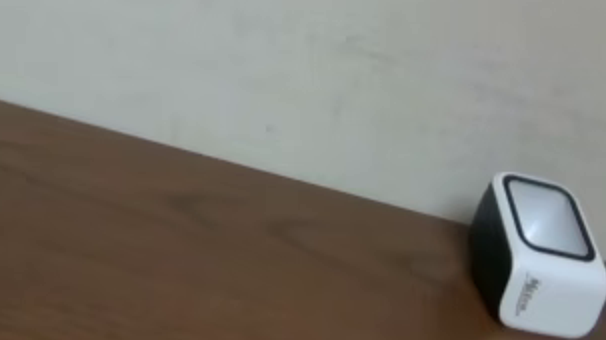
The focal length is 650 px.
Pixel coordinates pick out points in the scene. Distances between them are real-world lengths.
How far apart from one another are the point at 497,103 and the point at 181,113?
294mm

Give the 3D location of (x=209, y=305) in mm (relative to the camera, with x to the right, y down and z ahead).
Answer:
(-64, 91, 440)

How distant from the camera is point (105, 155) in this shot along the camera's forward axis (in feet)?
1.888

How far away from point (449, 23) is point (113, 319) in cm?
37.1

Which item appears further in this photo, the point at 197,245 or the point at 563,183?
the point at 563,183

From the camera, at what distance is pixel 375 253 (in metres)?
0.567

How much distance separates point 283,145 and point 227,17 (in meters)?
0.132

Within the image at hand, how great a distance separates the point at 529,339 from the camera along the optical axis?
0.521 metres

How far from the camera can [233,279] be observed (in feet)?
1.551

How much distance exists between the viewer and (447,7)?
564 mm

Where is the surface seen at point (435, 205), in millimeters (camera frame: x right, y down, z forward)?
(131, 34, 652)

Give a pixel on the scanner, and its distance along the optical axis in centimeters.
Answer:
(541, 253), 51.0 centimeters

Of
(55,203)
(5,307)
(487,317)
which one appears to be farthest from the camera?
(487,317)

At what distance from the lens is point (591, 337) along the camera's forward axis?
0.552m

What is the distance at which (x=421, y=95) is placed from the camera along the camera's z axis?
599mm

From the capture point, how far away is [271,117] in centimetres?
60.7

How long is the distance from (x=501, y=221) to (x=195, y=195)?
25.7 centimetres

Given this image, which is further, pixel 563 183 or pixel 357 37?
pixel 563 183
